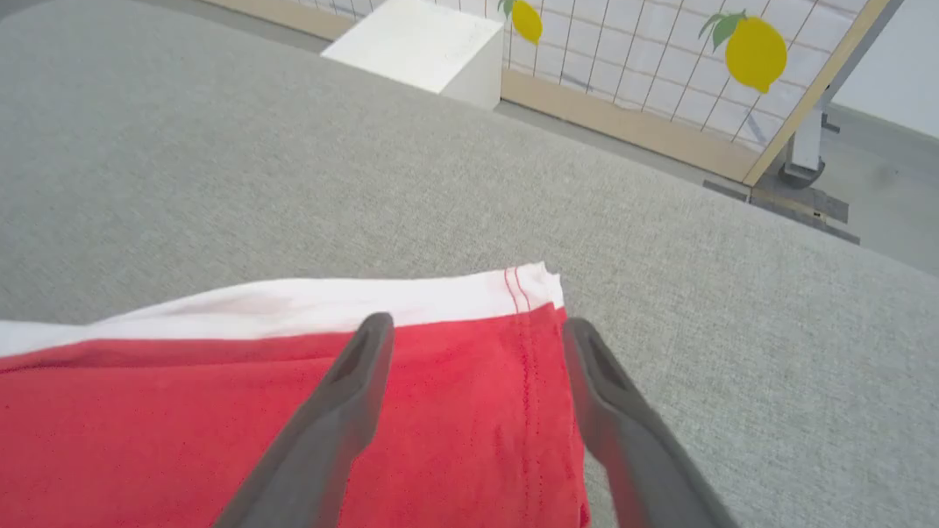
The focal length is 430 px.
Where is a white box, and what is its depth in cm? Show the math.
Position in the image: (419, 42)
Edge pixels: (358, 22), (501, 68)
Size in the image = sqrt((501 - 358)**2 + (68 - 22)**2) = 150 px
True size ~ 25.0 cm
Distance = focal length * true size / size in the image = 430 * 25.0 / 150 = 71.7 cm
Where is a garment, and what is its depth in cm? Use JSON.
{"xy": [121, 464], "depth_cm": 14.5}
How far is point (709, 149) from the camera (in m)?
0.68
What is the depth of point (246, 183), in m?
0.23
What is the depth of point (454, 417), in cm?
15.7
